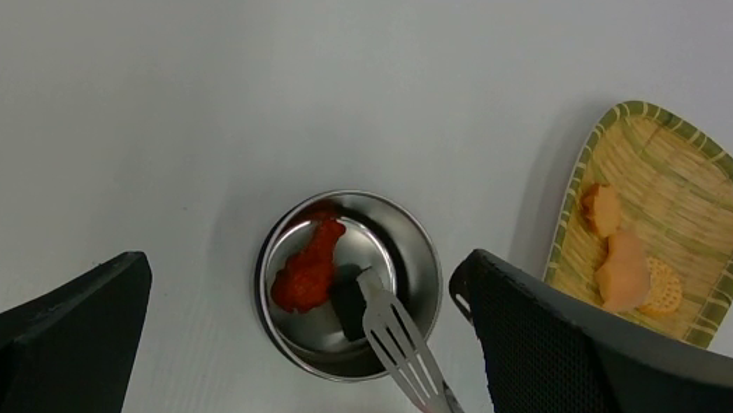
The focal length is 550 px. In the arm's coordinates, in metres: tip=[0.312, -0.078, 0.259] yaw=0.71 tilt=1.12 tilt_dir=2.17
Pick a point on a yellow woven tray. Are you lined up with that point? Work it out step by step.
Yellow woven tray: pixel (676, 179)
Going straight down, the gripper lands at: (227, 300)
Offset right in the picture ≈ 0.374 m
Offset up in the picture ≈ 0.103 m
Picture right, in the arm's axes = (cos(yaw), sin(yaw)) = (cos(0.71), sin(0.71)) = (0.758, 0.652)
Picture up, in the arm's axes = (-sin(yaw), cos(yaw)) = (-0.652, 0.758)
Move = offset right * picture right + offset up * picture up = 0.374 * (0.758, 0.652) + 0.103 * (-0.652, 0.758) = (0.216, 0.322) m
Target = tip + move = (0.312, -0.078) + (0.216, 0.322) = (0.528, 0.244) m
Distance to move = sqrt(0.216^2 + 0.322^2) = 0.388 m
Lined up (within 0.02 m)? 0.388 >= 0.02, so no
